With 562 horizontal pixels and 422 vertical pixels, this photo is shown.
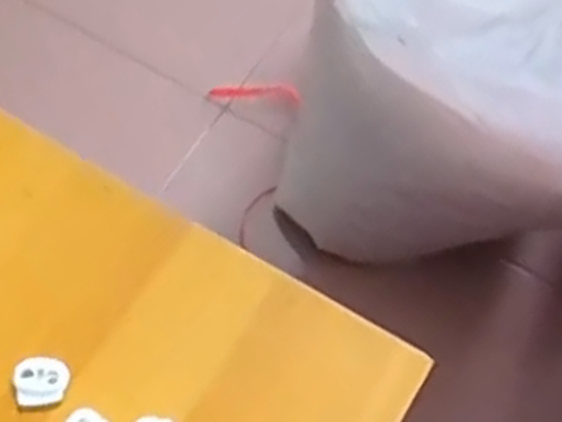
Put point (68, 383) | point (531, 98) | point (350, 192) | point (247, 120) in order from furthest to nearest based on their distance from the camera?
point (247, 120)
point (350, 192)
point (531, 98)
point (68, 383)

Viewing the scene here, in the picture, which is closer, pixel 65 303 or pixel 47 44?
pixel 65 303

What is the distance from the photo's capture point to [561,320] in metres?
0.934

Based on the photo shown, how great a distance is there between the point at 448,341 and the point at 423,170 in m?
0.221

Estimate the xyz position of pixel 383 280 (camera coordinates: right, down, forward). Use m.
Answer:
(0.102, 0.068, 0.955)

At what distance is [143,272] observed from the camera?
0.405 metres

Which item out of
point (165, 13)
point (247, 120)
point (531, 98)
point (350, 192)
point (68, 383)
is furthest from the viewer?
point (165, 13)

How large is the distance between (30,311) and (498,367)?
2.121ft

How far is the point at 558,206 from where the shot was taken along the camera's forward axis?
0.785 m

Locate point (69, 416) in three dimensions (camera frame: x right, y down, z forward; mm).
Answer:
(-85, 82, 387)

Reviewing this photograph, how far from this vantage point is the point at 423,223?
86.5 centimetres

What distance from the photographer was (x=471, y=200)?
81.7 cm

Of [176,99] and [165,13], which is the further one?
[165,13]

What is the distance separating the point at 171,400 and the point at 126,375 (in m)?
0.021

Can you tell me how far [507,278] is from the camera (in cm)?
94.5

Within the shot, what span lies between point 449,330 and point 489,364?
0.052 m

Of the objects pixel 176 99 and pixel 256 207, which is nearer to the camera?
pixel 256 207

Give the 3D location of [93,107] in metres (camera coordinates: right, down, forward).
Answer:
(-0.218, -0.120, 1.128)

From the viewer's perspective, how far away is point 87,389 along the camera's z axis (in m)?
0.392

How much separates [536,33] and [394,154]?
1.143 feet

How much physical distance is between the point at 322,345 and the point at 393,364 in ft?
0.098

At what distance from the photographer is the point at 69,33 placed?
110.4cm

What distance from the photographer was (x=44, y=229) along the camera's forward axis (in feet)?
1.379
